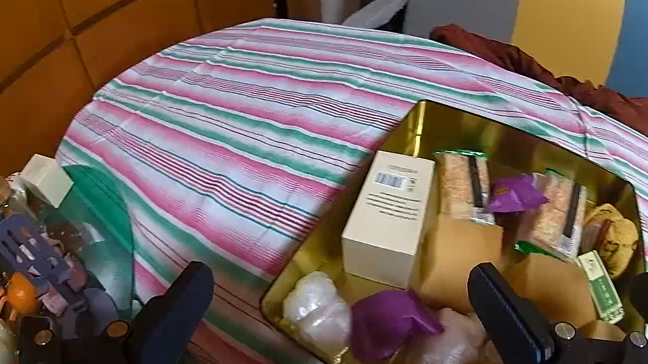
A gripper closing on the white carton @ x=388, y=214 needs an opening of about 5.2 cm.
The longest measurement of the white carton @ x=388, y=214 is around 10.8 cm.
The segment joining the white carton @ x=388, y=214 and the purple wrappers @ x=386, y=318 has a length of 7.4 cm.
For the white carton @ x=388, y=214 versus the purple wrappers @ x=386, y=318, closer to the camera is the purple wrappers.
